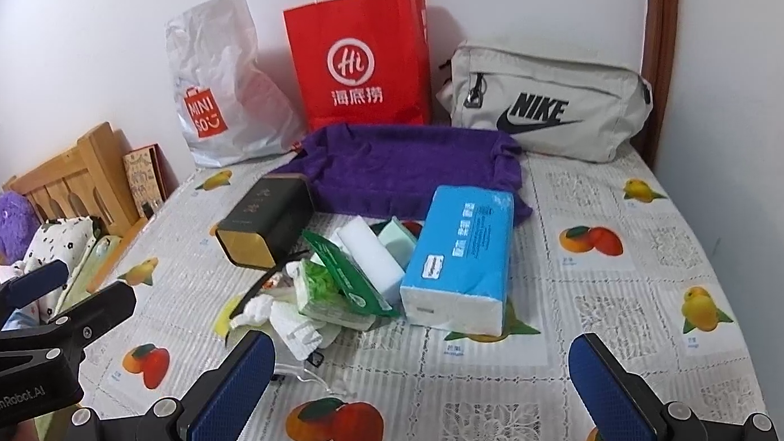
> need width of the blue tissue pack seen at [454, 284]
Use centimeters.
approx. 8.7cm
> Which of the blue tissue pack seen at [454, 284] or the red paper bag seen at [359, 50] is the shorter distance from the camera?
the blue tissue pack
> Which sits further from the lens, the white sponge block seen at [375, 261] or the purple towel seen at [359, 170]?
the purple towel
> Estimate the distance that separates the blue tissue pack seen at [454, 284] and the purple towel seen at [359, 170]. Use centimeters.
approx. 32.3cm
